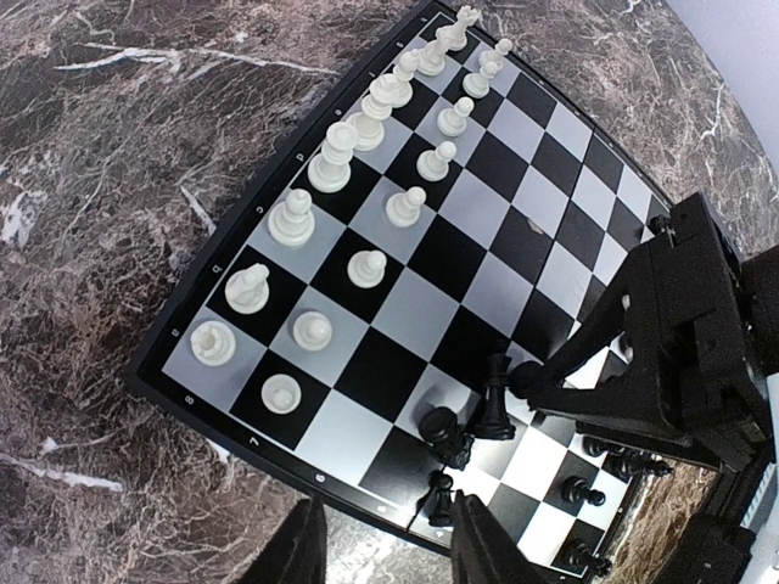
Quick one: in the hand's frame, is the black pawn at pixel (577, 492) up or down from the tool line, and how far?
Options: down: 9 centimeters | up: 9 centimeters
down: 9 centimeters
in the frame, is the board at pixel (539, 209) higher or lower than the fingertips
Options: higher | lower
higher
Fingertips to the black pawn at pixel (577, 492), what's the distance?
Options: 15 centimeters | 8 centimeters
15 centimeters
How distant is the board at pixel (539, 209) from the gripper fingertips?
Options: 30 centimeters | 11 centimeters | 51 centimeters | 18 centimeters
18 centimeters
